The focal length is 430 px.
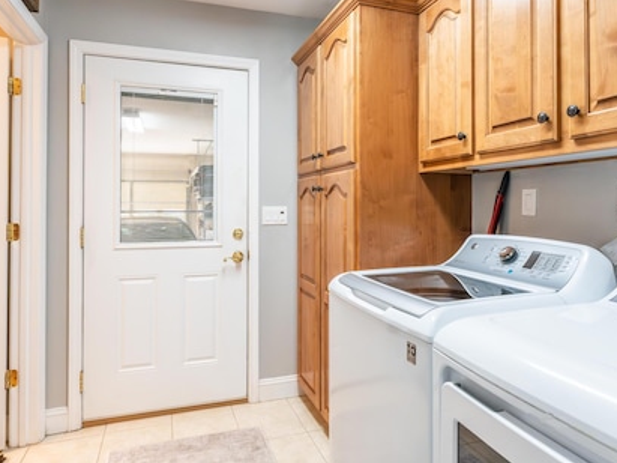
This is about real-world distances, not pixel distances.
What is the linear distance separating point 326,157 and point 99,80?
1323mm

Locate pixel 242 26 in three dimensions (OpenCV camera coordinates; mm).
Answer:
(-396, -1241, 2536)

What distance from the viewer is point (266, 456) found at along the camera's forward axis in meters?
2.14

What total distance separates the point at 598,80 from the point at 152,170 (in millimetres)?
2141

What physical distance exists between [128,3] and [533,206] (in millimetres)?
2327

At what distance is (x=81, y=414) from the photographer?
2414mm

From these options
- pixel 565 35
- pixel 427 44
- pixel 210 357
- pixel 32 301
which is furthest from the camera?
pixel 210 357

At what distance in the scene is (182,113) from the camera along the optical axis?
8.20 ft

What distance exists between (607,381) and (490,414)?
8.7 inches

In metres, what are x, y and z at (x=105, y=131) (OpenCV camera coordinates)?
(-1.11, -0.55, 2.36)

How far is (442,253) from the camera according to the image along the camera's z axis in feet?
6.44

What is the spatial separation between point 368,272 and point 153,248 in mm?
1411

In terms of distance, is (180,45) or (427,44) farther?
(180,45)

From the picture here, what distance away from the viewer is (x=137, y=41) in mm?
2375

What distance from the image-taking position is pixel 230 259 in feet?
8.58

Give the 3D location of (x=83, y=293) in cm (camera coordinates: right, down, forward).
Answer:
(-121, 33, 238)

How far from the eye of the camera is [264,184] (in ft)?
8.68

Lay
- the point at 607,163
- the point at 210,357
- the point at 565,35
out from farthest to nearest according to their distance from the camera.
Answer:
the point at 210,357
the point at 607,163
the point at 565,35

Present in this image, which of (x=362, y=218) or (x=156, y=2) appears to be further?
(x=156, y=2)

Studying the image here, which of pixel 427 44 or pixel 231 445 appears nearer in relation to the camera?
pixel 427 44

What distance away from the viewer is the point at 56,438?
233cm

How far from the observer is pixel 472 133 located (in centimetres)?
156

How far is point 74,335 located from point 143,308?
36 centimetres
